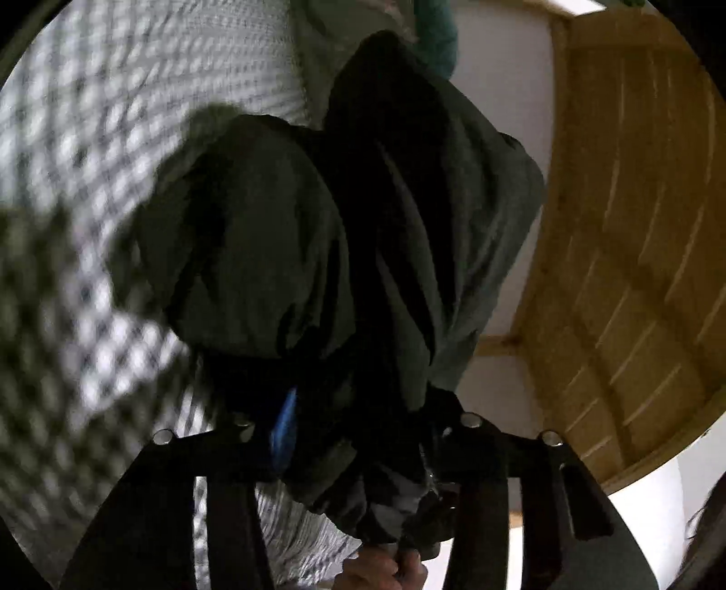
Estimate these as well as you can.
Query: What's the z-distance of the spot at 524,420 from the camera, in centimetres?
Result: Depth: 135.9 centimetres.
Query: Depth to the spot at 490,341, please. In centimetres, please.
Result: 185.5 centimetres from the camera.
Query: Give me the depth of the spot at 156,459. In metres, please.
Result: Somewhere near 0.055 metres.
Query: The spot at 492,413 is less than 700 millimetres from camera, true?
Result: no
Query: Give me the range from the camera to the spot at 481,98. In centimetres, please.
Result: Its depth is about 85.0 centimetres.
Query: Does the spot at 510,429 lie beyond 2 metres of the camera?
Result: no
